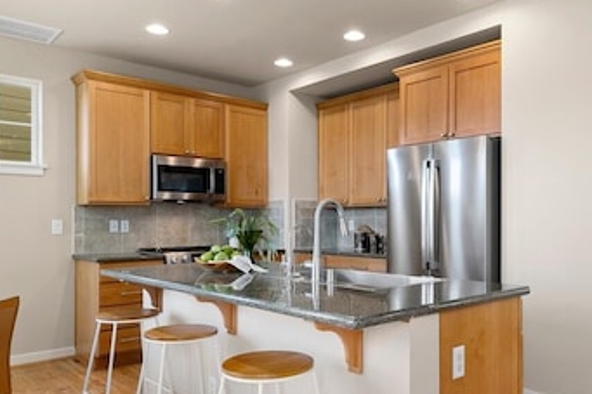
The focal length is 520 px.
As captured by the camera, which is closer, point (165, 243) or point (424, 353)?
point (424, 353)

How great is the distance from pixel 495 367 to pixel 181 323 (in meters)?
1.72

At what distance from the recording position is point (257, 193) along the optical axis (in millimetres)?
5793

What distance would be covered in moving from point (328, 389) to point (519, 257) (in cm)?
195

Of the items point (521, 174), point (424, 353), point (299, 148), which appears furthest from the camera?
point (299, 148)

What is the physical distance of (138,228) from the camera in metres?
5.26

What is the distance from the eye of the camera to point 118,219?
16.9 ft

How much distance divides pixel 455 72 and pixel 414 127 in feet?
1.78

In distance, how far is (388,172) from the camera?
4160 millimetres

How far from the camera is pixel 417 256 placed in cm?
382

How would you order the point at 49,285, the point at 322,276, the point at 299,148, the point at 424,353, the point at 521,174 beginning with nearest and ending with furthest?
1. the point at 424,353
2. the point at 322,276
3. the point at 521,174
4. the point at 49,285
5. the point at 299,148

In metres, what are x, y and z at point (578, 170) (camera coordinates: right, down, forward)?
(1.74, -0.16, 3.07)

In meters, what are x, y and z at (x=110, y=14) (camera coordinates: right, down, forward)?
(-1.34, -1.33, 4.06)

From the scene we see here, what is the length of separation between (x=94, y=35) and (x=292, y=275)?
3.00 m

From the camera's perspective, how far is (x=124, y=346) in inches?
177

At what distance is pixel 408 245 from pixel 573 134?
4.56 ft

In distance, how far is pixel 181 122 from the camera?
17.3 ft

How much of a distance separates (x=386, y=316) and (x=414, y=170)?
250 cm

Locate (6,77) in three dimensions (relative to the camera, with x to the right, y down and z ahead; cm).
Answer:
(-240, -99, 468)

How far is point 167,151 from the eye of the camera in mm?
5156

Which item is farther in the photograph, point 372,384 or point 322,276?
point 322,276

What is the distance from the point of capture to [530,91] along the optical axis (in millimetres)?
3356

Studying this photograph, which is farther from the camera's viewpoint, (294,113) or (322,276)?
(294,113)
